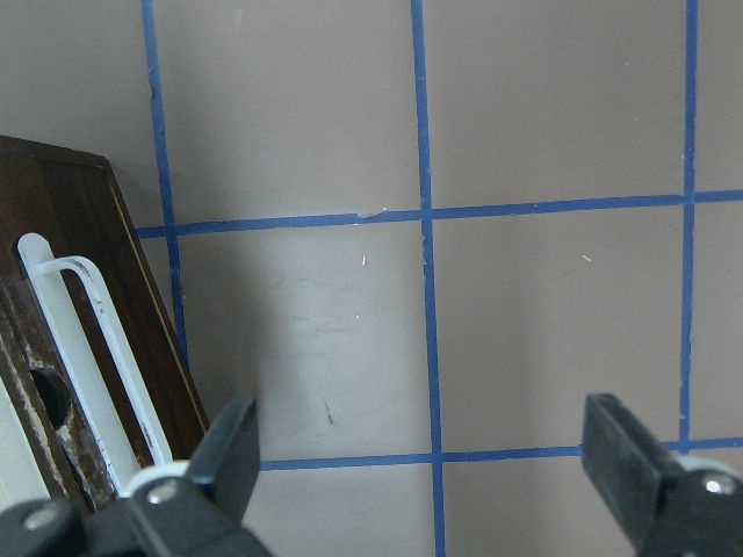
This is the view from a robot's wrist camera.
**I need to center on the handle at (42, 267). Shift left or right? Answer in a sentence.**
To grasp the handle at (42, 267), the jaws have to slide left.

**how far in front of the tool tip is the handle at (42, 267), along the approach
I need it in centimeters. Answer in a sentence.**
The approach-axis offset between the TCP and the handle at (42, 267) is 18.1 centimeters.

